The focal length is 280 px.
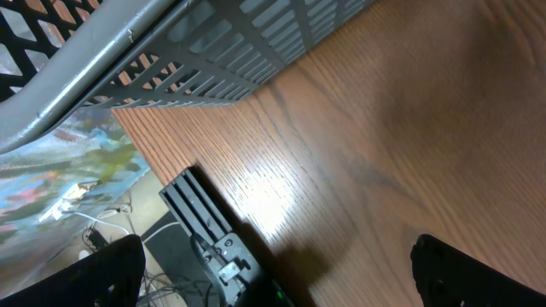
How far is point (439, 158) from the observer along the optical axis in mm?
319

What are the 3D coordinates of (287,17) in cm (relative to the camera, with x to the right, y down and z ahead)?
(0.8, -9.3, 18.7)

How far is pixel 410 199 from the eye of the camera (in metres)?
0.33

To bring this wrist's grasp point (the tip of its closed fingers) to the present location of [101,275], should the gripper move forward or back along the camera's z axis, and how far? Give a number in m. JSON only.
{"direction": "back", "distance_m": 0.022}

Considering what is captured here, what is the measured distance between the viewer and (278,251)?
366 millimetres

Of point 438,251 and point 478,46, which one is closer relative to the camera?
point 438,251

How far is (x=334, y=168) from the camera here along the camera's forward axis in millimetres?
345

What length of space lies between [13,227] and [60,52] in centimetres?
78.9

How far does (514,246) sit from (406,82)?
0.22 m

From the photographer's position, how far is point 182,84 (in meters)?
0.19

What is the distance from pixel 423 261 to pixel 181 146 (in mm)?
353

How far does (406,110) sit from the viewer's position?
0.32 metres

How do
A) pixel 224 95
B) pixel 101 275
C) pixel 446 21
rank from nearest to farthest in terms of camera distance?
pixel 101 275 < pixel 224 95 < pixel 446 21

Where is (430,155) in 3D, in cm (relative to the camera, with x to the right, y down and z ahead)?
(18.2, 0.2, 32.1)

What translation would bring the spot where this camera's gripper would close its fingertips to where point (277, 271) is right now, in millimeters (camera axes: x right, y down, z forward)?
(5, 122, 271)

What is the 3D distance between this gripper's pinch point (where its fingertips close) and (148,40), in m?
0.09

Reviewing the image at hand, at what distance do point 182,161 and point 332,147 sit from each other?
0.21 metres

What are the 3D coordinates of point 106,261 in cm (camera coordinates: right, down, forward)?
(-4.6, 3.0, 7.5)

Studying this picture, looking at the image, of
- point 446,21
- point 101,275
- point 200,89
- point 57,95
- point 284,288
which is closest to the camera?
point 101,275

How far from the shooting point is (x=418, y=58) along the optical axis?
31.8cm

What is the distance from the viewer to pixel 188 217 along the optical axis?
0.36m

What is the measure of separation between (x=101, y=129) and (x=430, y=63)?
0.63m

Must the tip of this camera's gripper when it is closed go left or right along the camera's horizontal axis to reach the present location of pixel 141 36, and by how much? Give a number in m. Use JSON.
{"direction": "left", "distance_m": 0.046}

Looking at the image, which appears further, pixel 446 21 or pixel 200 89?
pixel 446 21

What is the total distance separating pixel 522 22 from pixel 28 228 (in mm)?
1014

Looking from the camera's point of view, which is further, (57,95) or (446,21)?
(446,21)

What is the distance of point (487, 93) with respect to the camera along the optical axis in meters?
0.30
